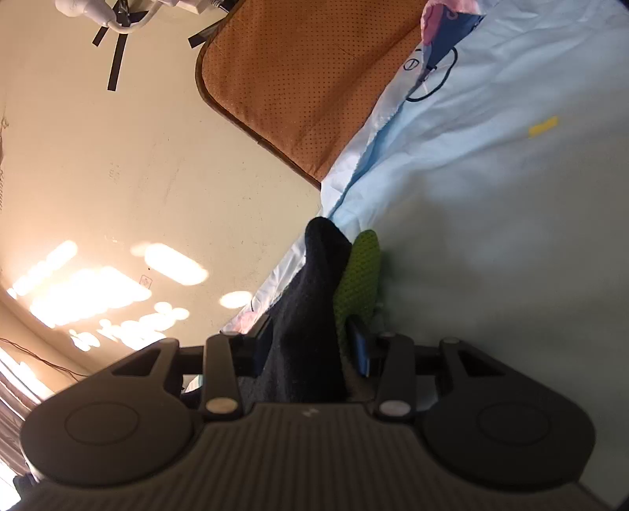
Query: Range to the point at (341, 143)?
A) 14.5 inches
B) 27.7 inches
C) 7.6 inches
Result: A
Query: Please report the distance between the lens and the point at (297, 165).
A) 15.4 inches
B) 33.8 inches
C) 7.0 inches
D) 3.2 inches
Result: A
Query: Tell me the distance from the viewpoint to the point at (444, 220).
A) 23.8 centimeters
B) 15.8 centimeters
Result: B
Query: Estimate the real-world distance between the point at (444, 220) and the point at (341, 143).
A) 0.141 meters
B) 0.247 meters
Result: B
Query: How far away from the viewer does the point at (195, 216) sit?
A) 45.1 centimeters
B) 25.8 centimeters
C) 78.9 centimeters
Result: A
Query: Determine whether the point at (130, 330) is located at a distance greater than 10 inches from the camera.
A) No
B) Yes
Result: B
